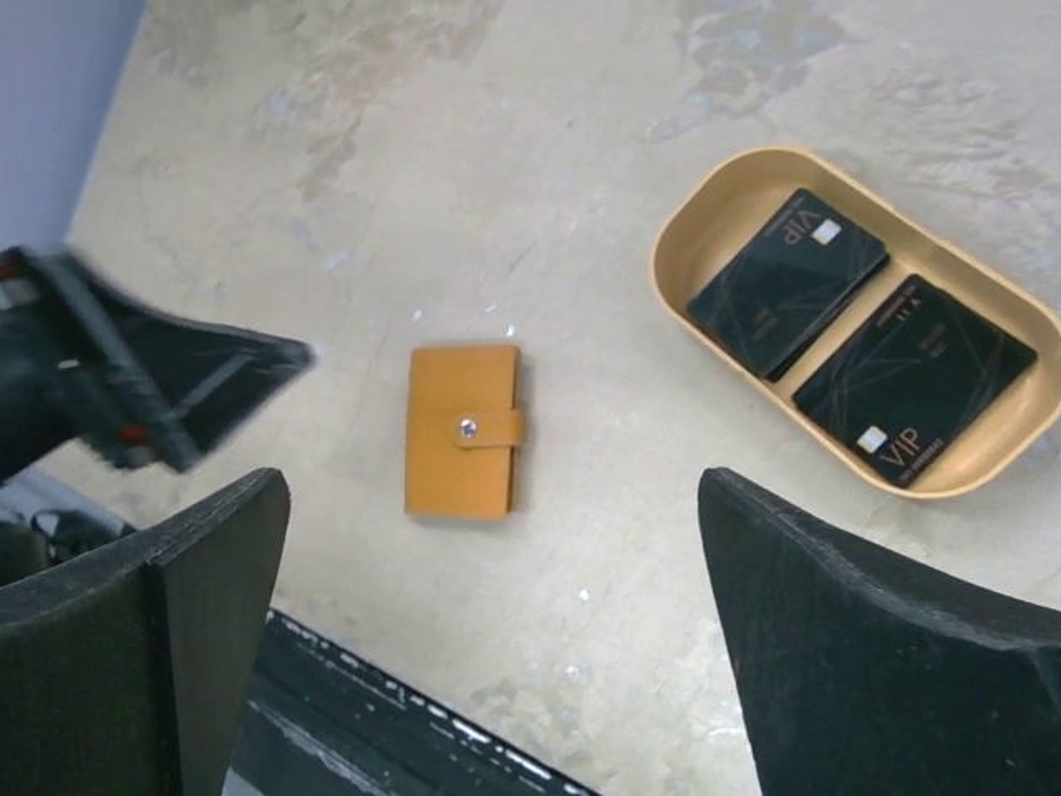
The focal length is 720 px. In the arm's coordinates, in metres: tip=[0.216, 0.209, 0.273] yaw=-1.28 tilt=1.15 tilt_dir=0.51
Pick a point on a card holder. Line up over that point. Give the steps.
Card holder: pixel (463, 377)
Going straight down, the gripper lands at: (719, 529)
Offset right in the picture ≈ -0.141 m
Offset up in the picture ≈ 0.093 m
Picture right, in the arm's axes = (cos(yaw), sin(yaw)) = (cos(-1.28), sin(-1.28)) = (0.287, -0.958)
Picture up, in the arm's axes = (-sin(yaw), cos(yaw)) = (0.958, 0.287)
Move = offset right · picture right + offset up · picture up = -0.141 · (0.287, -0.958) + 0.093 · (0.958, 0.287) = (0.049, 0.162) m
Goal = tip + move = (0.216, 0.209) + (0.049, 0.162) = (0.265, 0.371) m
Length of the move = √(0.049² + 0.162²) = 0.169 m
Lined up before the move (within 0.02 m)? 0.169 ≥ 0.02, so no
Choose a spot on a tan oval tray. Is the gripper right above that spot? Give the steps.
Tan oval tray: pixel (761, 174)
Going straight down, the gripper lands at: (719, 529)
Offset right in the picture ≈ 0.039 m
Offset up in the picture ≈ 0.178 m
Picture right, in the arm's axes = (cos(yaw), sin(yaw)) = (cos(-1.28), sin(-1.28)) = (0.287, -0.958)
Picture up, in the arm's axes = (-sin(yaw), cos(yaw)) = (0.958, 0.287)
Move = offset right · picture right + offset up · picture up = 0.039 · (0.287, -0.958) + 0.178 · (0.958, 0.287) = (0.182, 0.014) m
Goal = tip + move = (0.216, 0.209) + (0.182, 0.014) = (0.398, 0.223) m
Length of the move = √(0.182² + 0.014²) = 0.183 m
Lined up (within 0.02 m)? 0.183 ≥ 0.02, so no
